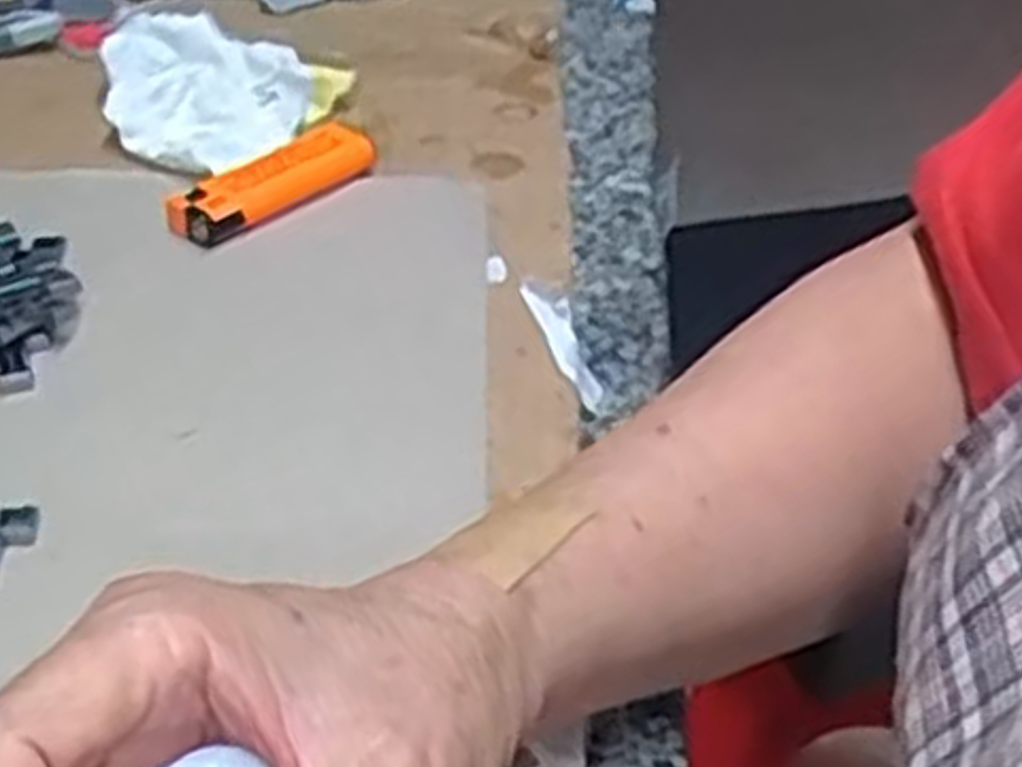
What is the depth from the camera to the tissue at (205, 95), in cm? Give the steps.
Edge pixels: (103, 98), (312, 98)
Real size parallel to the image plane ≈ 8.1 cm
Size in pixels = 312 - 103 = 209 px
Focal length ≈ 1470 px
Depth = focal length · real size / size in pixels = 1470 · 8.1 / 209 = 57.0 cm
